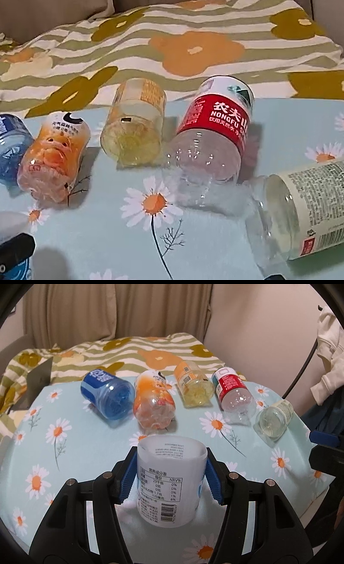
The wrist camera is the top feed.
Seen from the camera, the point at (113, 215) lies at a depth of 25.6 cm.
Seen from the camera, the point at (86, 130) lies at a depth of 31.1 cm.
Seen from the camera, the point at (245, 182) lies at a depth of 25.7 cm.
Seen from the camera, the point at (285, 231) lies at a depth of 18.4 cm.
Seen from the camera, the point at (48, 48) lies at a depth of 117.8 cm.
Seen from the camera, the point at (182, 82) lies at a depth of 75.5 cm.
